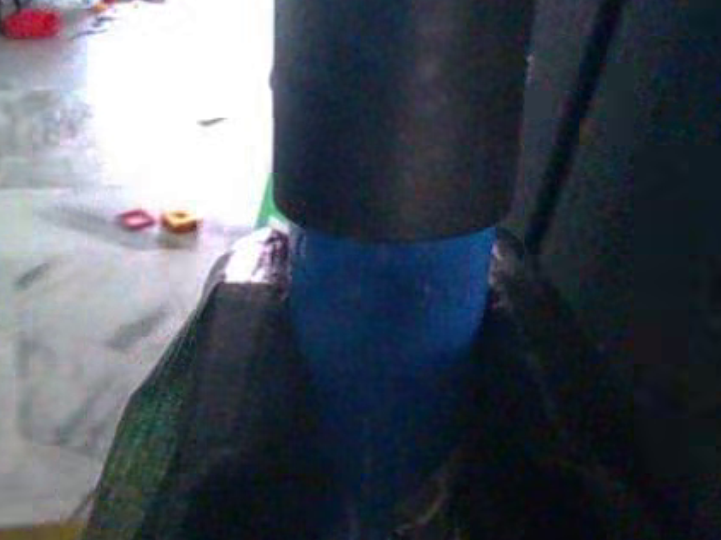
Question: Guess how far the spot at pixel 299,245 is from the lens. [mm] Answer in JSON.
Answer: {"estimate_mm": 67}

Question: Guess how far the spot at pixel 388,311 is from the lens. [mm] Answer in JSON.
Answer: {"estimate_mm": 66}

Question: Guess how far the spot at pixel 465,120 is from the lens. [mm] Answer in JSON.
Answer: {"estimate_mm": 61}

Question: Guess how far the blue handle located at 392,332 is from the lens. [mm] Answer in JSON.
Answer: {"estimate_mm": 67}

